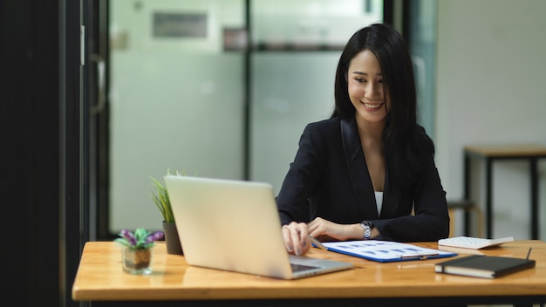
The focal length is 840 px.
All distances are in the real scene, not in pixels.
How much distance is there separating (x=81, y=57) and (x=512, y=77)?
10.5ft

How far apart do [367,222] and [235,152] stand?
3.96 m

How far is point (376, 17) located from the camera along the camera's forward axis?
6.30 meters

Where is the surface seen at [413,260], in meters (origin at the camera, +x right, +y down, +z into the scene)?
(0.35, 0.27, 2.12)

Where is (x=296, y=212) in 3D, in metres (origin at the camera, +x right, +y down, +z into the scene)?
(0.07, 0.18, 2.58)

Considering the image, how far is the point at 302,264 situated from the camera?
1958 millimetres

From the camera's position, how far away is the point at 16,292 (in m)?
2.53

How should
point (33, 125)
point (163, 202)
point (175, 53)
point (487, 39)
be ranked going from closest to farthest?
point (163, 202)
point (33, 125)
point (487, 39)
point (175, 53)

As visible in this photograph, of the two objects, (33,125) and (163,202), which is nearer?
(163,202)

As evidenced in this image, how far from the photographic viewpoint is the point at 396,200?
2.71 metres

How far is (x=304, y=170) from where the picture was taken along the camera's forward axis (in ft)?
8.77

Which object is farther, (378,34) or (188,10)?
(188,10)

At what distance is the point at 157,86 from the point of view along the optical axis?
6.40 meters

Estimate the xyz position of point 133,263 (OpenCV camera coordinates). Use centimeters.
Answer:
(-31, 25, 188)

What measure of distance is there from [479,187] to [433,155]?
2.79 m

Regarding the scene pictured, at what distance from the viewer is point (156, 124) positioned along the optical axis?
21.1ft

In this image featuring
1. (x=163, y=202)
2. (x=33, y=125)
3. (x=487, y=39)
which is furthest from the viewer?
(x=487, y=39)

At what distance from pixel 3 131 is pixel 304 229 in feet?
3.17

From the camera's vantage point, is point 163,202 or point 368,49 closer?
point 163,202

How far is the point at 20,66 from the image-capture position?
2484 millimetres

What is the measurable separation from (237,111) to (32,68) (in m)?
3.87

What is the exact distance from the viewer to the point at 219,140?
6426mm

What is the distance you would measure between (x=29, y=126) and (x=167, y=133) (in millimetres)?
3915
